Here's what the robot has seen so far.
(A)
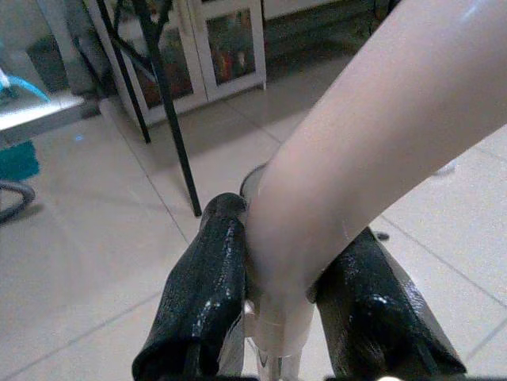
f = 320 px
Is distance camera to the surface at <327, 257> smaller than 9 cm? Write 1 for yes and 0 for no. 1
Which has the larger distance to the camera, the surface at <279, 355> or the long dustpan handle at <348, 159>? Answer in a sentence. The surface at <279, 355> is further away.
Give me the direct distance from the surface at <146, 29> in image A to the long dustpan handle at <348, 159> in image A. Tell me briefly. About 75.6 cm.
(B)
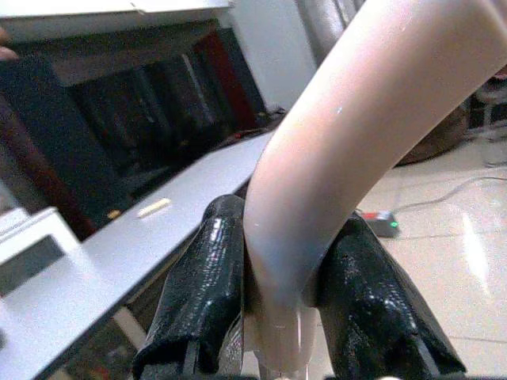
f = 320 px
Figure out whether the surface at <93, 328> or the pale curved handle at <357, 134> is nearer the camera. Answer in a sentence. The pale curved handle at <357, 134> is closest.
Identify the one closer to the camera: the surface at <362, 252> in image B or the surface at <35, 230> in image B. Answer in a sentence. That's the surface at <362, 252> in image B.
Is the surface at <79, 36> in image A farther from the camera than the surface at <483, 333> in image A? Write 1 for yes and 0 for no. 1
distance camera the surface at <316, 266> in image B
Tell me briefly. 6.9 cm from the camera.
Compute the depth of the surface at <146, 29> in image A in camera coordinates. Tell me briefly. 68.7 cm from the camera.
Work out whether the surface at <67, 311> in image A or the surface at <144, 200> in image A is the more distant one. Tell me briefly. Looks like the surface at <144, 200> in image A.
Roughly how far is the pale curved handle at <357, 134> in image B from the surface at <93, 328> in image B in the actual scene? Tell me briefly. Roughly 68.0 cm in a straight line.
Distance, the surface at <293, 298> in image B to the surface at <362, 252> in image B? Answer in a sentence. They're about 2.1 cm apart.
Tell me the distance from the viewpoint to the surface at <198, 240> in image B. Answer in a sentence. It's about 6.6 cm away.
